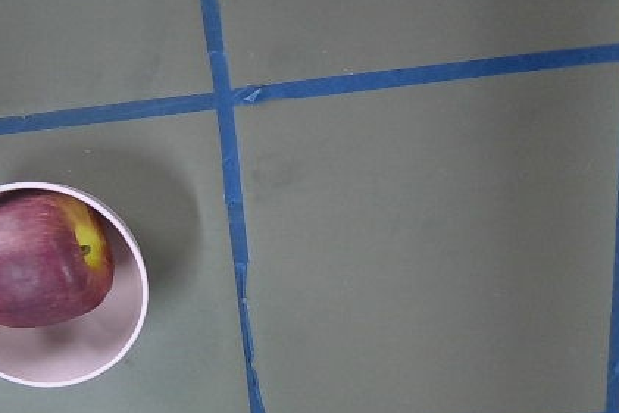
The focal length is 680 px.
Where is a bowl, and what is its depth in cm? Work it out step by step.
Position in the image: (63, 353)
Edge pixels: (39, 182), (39, 385)
Apparent size = 385 - 182 = 203 px
True size ≈ 11.7 cm
Depth = focal length · true size / apparent size = 680 · 11.7 / 203 = 39.2 cm
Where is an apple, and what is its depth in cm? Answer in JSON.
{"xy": [34, 253], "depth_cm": 35.3}
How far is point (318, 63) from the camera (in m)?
0.390
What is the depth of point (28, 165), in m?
0.410
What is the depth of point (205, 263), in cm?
42.8
